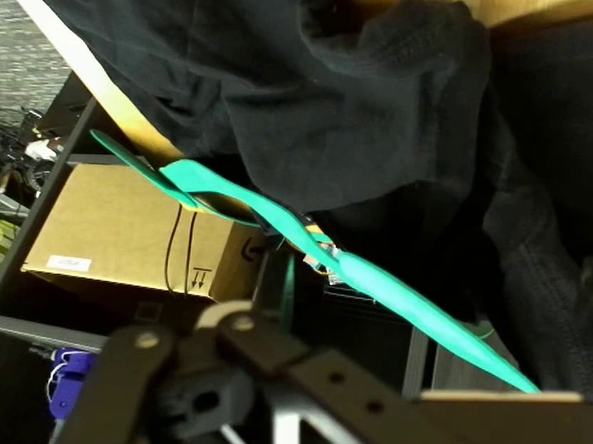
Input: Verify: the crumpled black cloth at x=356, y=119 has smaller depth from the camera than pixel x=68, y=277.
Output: yes
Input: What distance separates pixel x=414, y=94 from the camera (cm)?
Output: The camera is 22.7 centimeters from pixel x=414, y=94.
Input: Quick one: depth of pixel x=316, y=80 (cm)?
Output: I'd estimate 29.6 centimeters.
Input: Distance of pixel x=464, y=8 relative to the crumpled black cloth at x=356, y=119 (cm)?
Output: 8.0 centimeters or so.
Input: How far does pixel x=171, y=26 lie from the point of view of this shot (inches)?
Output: Close to 11.2 inches.
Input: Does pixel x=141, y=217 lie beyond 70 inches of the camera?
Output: no
